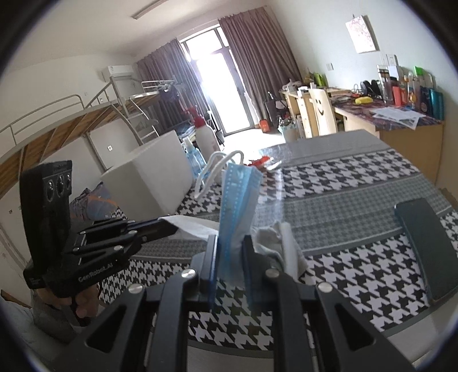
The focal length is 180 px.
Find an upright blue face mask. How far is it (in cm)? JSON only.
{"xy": [239, 206], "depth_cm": 10.5}
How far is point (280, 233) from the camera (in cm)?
20.3
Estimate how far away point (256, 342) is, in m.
0.128
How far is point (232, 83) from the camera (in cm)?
326.2
